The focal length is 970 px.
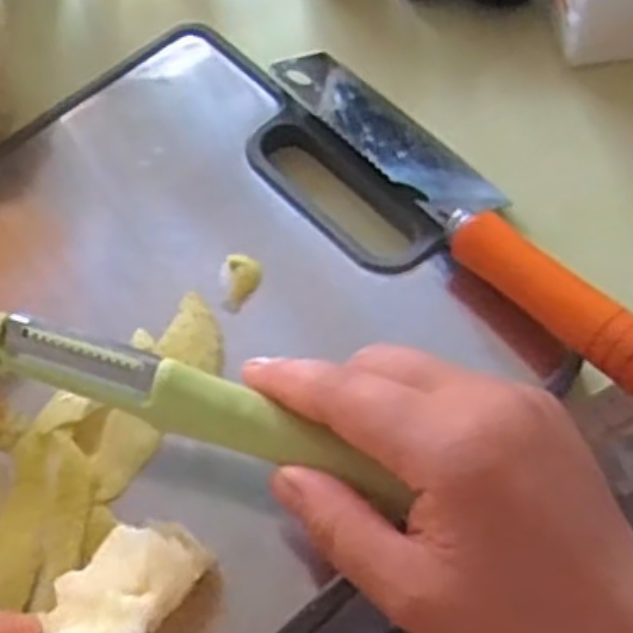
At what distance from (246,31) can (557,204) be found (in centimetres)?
17.6

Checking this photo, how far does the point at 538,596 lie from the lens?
276mm

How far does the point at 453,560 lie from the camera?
27.6 centimetres

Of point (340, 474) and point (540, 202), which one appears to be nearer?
point (340, 474)

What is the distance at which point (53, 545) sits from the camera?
1.092 ft

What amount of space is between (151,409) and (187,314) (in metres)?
0.068

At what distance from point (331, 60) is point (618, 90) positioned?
5.27 inches

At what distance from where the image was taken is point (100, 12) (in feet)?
1.587

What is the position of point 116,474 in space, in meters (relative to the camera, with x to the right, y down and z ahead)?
(-0.072, 0.057, 0.348)

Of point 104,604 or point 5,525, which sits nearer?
point 104,604

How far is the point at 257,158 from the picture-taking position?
41.4cm

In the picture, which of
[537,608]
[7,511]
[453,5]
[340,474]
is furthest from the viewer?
[453,5]

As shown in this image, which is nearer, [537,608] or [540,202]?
[537,608]

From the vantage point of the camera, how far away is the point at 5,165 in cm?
44.3

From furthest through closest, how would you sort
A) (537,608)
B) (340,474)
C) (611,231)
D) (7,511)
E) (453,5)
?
(453,5) → (611,231) → (7,511) → (340,474) → (537,608)

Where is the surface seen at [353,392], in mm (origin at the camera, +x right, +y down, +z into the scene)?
(11, 23, 291)

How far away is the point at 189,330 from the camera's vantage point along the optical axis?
370 mm

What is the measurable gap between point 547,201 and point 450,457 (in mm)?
182

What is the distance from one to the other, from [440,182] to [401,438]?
0.158m

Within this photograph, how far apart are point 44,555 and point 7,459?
0.044 metres

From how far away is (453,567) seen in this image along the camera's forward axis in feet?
0.905

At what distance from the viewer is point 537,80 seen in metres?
0.451

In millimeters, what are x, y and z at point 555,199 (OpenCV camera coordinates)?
(104, -51, 420)
